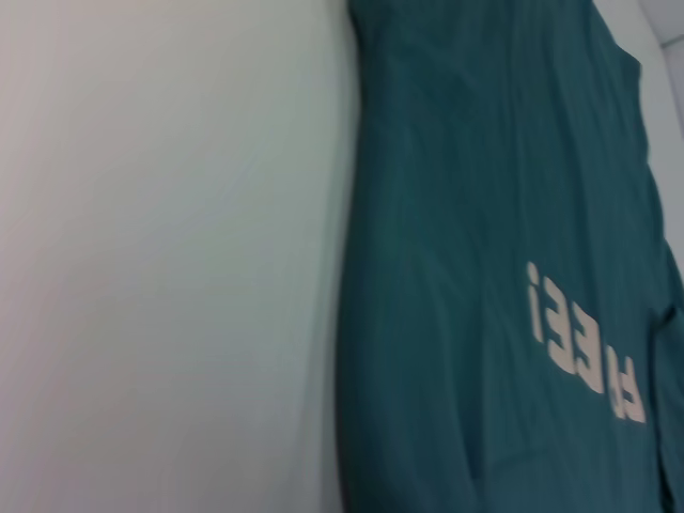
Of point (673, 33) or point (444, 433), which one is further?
point (673, 33)

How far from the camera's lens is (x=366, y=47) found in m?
0.29

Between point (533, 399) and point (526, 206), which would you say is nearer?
point (533, 399)

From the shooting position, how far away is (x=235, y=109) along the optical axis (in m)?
0.21

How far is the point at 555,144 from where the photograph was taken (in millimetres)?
476

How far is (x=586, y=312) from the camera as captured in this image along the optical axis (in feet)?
1.40

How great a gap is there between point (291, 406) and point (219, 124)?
9.0 cm

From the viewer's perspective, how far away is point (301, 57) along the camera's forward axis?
252 mm

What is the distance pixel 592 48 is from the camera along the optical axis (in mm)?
662

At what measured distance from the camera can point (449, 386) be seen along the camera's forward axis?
0.840ft

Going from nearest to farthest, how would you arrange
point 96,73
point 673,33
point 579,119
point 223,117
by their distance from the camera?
point 96,73 < point 223,117 < point 579,119 < point 673,33

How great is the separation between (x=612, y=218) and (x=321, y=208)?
1.283 feet

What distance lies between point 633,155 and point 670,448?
0.32 meters

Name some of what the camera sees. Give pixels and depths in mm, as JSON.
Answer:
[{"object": "lettering", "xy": [583, 347], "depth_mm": 403}]

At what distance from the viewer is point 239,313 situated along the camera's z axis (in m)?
0.19

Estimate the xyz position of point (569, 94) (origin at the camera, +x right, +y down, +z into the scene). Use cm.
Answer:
(19.2, -13.7, 54.1)

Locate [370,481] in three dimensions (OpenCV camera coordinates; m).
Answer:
(0.011, 0.070, 0.207)

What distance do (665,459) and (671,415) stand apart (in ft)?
0.18
